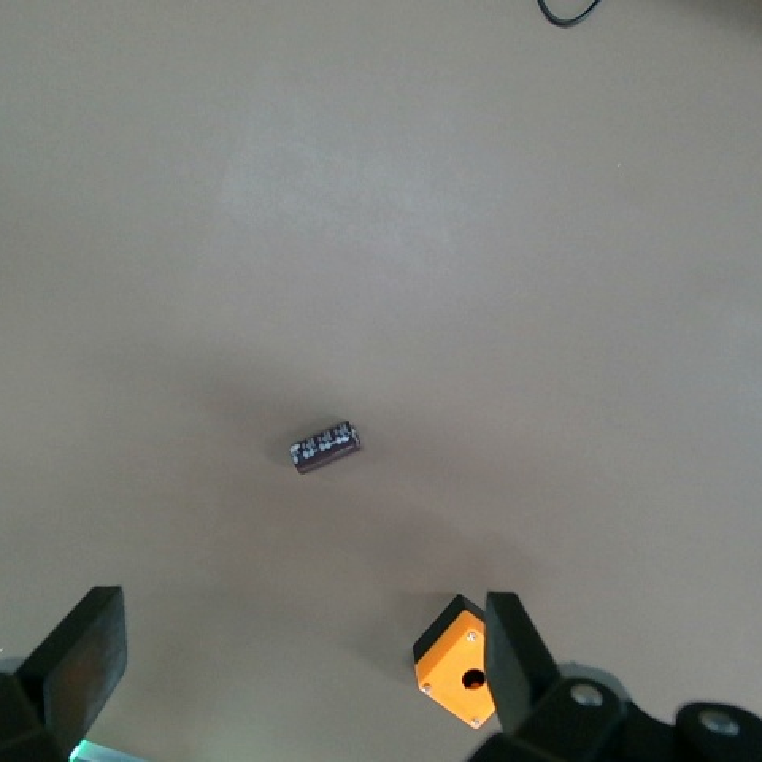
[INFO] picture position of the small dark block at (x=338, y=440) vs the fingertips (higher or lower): higher
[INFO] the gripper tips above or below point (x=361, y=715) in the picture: above
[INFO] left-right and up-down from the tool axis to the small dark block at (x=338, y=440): right: 3 millimeters and down: 39 millimeters
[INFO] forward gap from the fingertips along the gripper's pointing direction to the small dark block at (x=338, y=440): 398 millimeters
